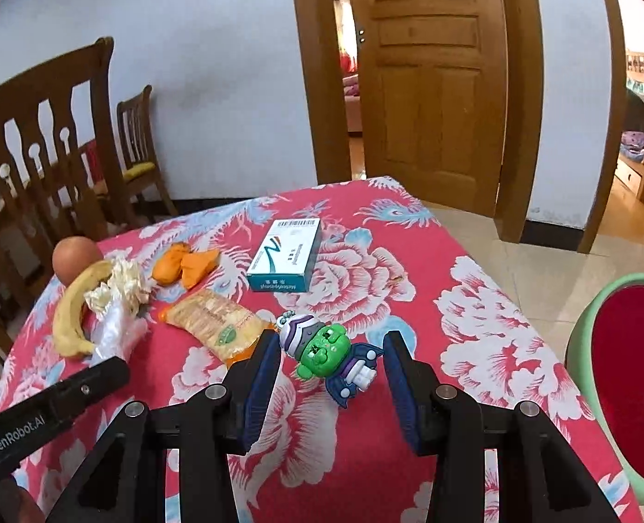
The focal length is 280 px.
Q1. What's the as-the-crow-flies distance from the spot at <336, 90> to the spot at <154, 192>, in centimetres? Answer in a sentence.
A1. The 3D distance between the spot at <336, 90> and the spot at <154, 192> comes to 130.7 cm.

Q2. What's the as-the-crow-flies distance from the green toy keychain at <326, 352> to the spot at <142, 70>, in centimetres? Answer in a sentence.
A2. The 3D distance between the green toy keychain at <326, 352> and the spot at <142, 70> comes to 190.5 cm.

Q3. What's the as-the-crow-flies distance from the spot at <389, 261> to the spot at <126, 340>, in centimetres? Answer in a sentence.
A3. The 3D distance between the spot at <389, 261> and the spot at <126, 340> comes to 22.5 cm.

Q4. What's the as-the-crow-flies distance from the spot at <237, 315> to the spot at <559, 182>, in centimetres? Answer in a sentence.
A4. The 3D distance between the spot at <237, 315> and the spot at <559, 182> comes to 133.3 cm.

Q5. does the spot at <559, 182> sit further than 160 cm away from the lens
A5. No

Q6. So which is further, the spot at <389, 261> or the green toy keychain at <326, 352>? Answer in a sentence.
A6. Of the spot at <389, 261> and the green toy keychain at <326, 352>, the one farther from the camera is the spot at <389, 261>.

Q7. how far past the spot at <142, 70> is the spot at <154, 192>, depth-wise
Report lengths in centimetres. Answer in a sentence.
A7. Subtracting the depth of the spot at <142, 70> from that of the spot at <154, 192> gives 46.2 cm.

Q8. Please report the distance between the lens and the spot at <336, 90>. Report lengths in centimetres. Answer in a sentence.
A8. Looking through the camera, the spot at <336, 90> is about 113.1 cm away.

